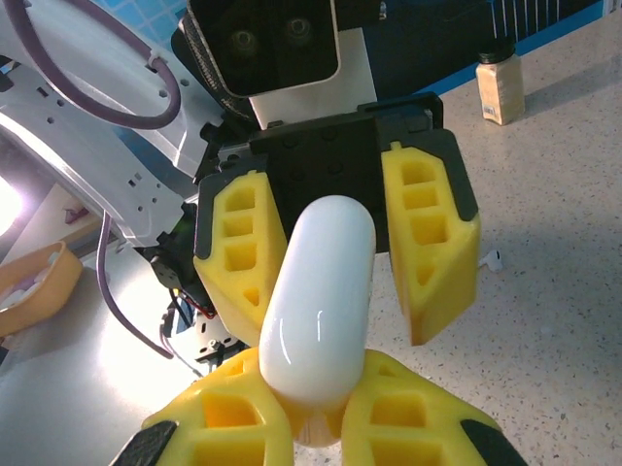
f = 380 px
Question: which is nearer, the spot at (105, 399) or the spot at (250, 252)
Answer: The spot at (250, 252).

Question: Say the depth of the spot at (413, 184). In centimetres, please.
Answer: ~12.1 centimetres.

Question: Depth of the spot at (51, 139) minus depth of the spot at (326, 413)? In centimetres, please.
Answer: ~26.6 centimetres.

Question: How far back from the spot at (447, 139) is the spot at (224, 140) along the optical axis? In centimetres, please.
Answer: ~17.2 centimetres.

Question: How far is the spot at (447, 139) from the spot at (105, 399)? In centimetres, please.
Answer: ~55.0 centimetres.

